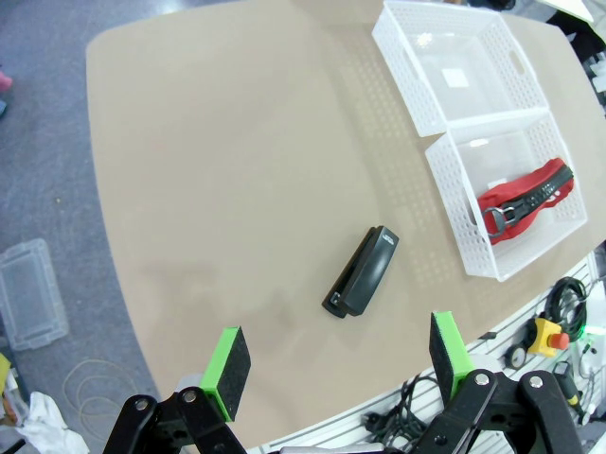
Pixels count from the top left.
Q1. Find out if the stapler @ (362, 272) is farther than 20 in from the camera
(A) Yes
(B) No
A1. B

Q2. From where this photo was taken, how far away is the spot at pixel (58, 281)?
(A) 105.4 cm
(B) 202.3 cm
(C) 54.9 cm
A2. A

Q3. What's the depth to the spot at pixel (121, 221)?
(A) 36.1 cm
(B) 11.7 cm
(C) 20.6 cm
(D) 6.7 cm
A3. A

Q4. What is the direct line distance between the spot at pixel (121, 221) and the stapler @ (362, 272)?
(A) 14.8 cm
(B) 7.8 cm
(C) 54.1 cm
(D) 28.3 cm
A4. D

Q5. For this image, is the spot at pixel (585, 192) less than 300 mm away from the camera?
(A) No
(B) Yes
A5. A

